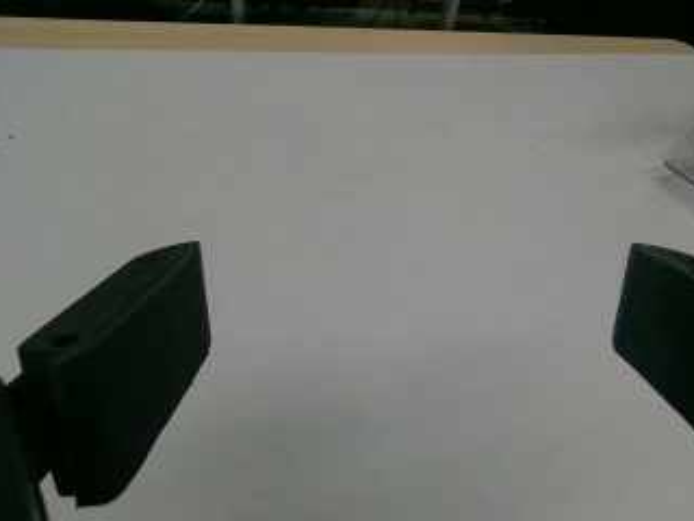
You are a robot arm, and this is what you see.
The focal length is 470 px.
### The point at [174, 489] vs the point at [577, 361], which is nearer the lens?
That would be the point at [174, 489].

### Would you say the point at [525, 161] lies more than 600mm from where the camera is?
Nope

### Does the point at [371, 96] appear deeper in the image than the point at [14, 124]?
Yep

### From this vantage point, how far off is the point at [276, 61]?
Depth: 362mm.

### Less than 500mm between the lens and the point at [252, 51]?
Yep

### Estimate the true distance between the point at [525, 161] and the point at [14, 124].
310mm

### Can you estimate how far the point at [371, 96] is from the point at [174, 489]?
Estimated: 281mm.

